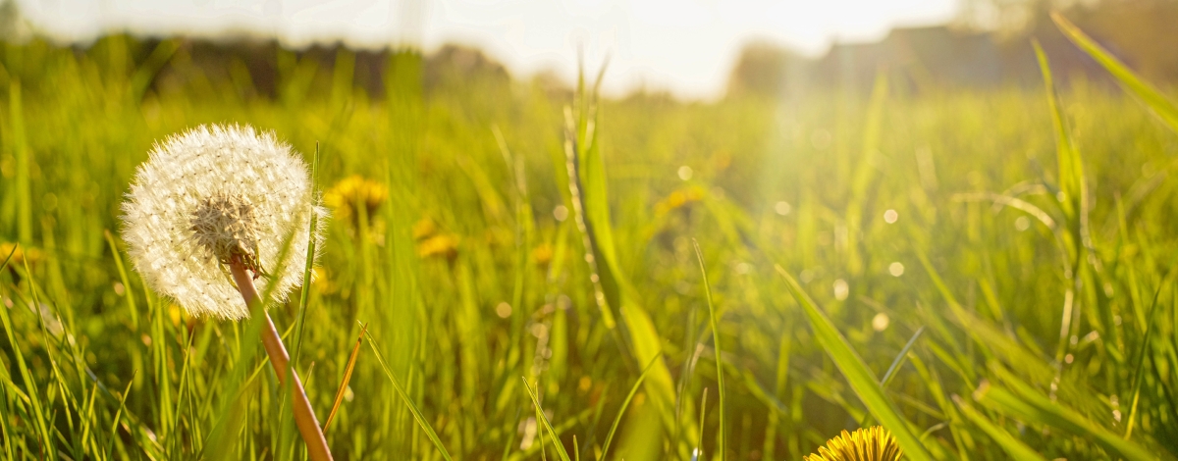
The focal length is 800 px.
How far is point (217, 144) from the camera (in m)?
0.181
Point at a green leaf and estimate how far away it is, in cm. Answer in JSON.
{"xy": [1064, 151], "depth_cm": 24.6}
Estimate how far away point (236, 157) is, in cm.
18.3
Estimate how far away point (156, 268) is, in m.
0.173
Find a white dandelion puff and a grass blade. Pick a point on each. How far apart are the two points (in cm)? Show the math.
White dandelion puff: pixel (219, 217), depth ≈ 17.4 cm
Grass blade: pixel (346, 379), depth ≈ 17.3 cm
Difference across the image ≈ 4.5 cm
Depth difference = 17.4 - 17.3 = 0.1 cm
Total distance = √(difference across the image² + depth difference²) = √(4.5² + 0.1²) = 4.5 cm
